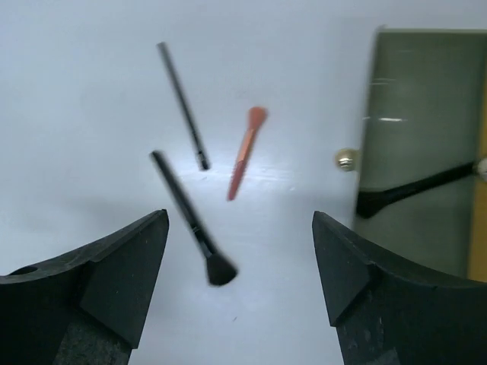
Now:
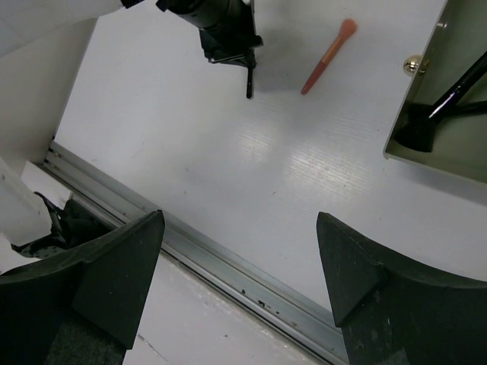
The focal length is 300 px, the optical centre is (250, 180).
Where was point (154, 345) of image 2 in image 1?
out of view
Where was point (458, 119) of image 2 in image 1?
[402, 200]
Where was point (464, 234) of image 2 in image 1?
hidden
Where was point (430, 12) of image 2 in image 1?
[338, 88]
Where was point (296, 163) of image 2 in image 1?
[249, 281]
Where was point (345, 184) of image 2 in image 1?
[310, 292]
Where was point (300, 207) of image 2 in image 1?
[269, 328]
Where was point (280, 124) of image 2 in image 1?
[215, 240]
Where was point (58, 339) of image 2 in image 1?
on the gripper
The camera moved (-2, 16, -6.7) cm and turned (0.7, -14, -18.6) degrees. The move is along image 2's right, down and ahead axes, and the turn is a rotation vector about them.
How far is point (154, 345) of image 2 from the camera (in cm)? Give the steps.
Match in image 1: out of view, so can't triangulate
Depth by eye ≈ 49.6 cm
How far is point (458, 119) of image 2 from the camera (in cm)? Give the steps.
Match in image 1: (402, 200)
Lens distortion: small
Without the rotation = (402, 200) rotated by (-0.7, 14, 18.6) degrees = (490, 276)
Parallax in y = 276 - 119 = 157 px
Pixels from centre = 276 - 180 = 96 px
Depth = (focal length × move down - pixels from centre × move ahead) / parallax = (300 × 16 - 96 × (-6.7)) / 157 = (4800 - (-643.2)) / 157 = 5443.2 / 157 = 34.7 cm
